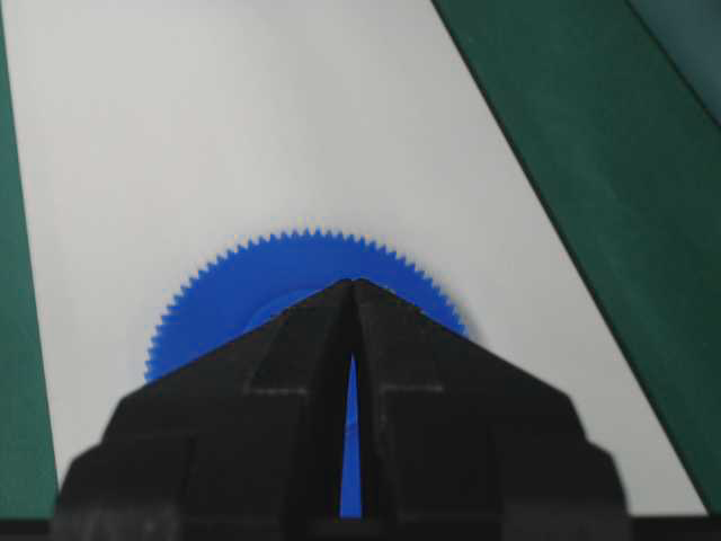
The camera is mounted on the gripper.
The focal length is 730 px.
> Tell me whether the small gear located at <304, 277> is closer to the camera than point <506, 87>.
Yes.
